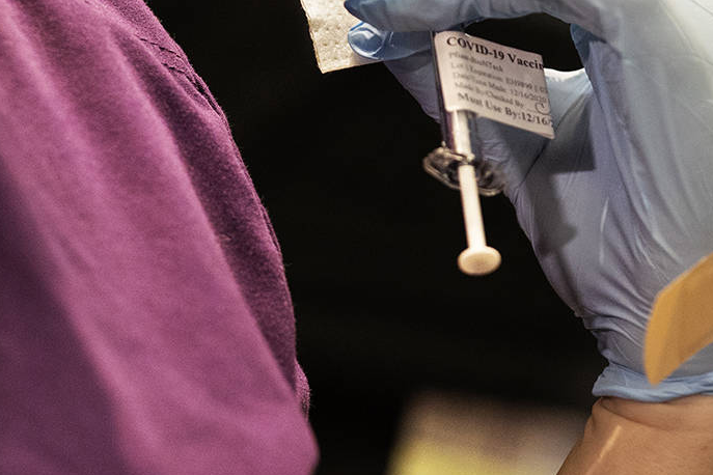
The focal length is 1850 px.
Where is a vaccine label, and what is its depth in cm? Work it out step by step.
Position in the image: (493, 82)
Edge pixels: (433, 46), (552, 121)
Size in pixels = √((552 - 433)² + (121 - 46)²) = 141 px
Real size ≈ 3.5 cm
Distance = focal length · real size / size in pixels = 1850 · 3.5 / 141 = 45.9 cm
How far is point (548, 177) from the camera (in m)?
0.485
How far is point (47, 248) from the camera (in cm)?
36.5
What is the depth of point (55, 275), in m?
0.363
